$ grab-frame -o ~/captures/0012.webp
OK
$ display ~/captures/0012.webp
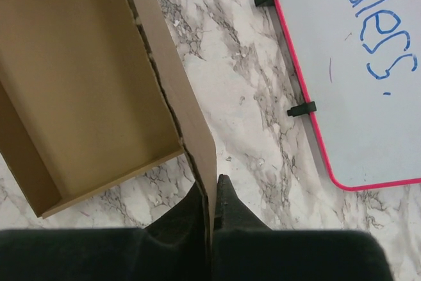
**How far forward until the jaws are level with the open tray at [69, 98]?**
Approximately 0.166 m.

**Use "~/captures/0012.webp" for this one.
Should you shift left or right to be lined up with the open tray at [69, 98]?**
Pretty sure it's left.

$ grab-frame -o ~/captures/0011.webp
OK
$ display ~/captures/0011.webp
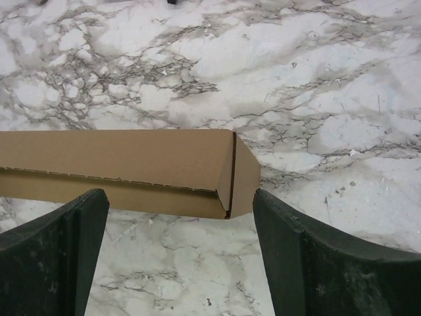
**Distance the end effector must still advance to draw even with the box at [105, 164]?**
0.049 m ahead.

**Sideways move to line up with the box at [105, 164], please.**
Best guess: 0.055 m to the left.

